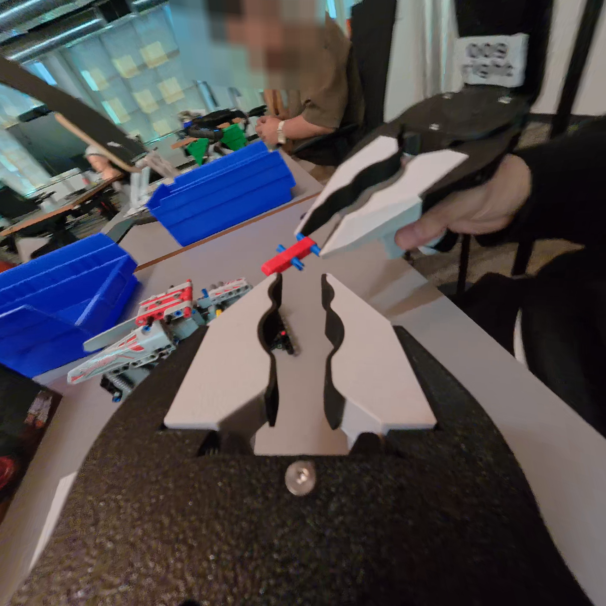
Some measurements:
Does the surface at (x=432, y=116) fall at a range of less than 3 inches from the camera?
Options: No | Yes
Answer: No
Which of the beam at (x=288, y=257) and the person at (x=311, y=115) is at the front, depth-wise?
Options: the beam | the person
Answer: the beam
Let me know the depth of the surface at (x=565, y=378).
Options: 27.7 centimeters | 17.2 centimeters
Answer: 17.2 centimeters
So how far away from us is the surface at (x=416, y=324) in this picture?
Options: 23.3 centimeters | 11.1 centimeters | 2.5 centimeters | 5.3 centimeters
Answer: 23.3 centimeters
